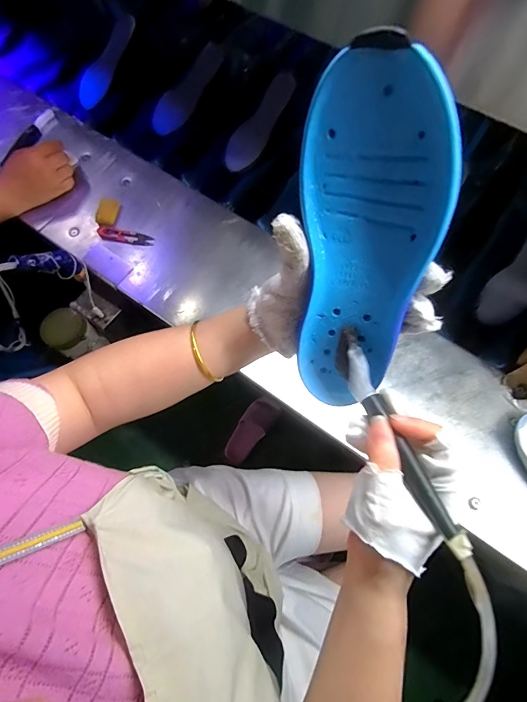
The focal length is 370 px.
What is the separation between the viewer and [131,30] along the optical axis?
0.844 meters

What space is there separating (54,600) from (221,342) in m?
0.213

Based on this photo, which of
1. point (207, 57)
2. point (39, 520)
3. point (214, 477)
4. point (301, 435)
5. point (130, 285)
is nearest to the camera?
point (39, 520)

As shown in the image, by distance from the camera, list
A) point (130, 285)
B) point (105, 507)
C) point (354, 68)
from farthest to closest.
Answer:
point (130, 285)
point (105, 507)
point (354, 68)

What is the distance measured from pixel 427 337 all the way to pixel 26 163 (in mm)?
747

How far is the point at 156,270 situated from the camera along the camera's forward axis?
65.9cm

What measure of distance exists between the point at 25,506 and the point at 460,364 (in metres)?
0.583

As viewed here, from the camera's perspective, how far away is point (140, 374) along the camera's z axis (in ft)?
1.104

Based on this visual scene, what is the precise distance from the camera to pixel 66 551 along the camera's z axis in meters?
0.219

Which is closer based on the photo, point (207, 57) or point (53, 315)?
point (53, 315)

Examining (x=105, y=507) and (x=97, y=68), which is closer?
(x=105, y=507)

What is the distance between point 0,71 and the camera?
0.906 meters

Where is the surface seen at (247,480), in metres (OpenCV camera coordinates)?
(-0.022, 0.177, 0.512)

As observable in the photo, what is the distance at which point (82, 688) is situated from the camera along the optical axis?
7.40 inches

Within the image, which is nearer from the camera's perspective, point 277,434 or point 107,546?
point 107,546

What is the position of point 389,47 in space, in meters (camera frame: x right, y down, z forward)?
(0.059, -0.142, 0.175)

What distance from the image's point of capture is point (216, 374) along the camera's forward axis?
0.358 meters

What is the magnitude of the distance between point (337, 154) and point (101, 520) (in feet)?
0.891

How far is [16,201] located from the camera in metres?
0.673

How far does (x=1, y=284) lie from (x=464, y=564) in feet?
2.890

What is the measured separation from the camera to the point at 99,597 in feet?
0.716

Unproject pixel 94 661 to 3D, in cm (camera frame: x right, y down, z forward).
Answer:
(-8.7, 15.9, 19.2)

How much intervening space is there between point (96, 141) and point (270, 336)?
2.300 ft
